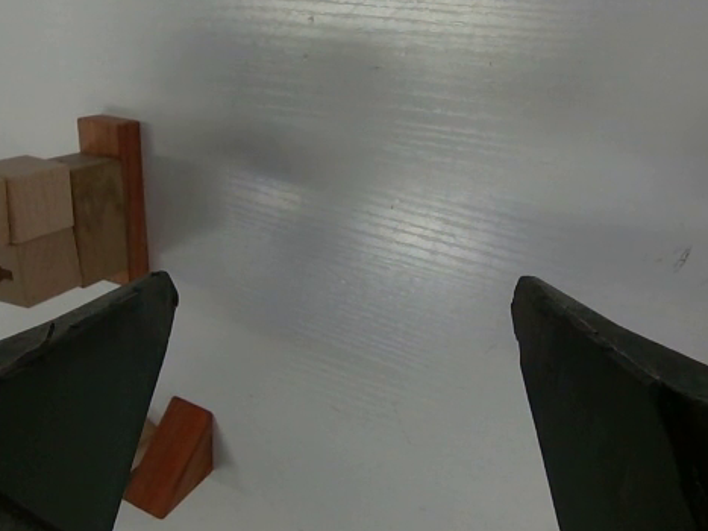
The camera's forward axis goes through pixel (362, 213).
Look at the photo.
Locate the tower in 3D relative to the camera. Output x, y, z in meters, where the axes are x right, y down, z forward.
(-0.144, 0.005, 0.258)
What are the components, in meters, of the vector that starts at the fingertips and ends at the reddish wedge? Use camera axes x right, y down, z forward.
(-0.100, 0.116, 0.181)
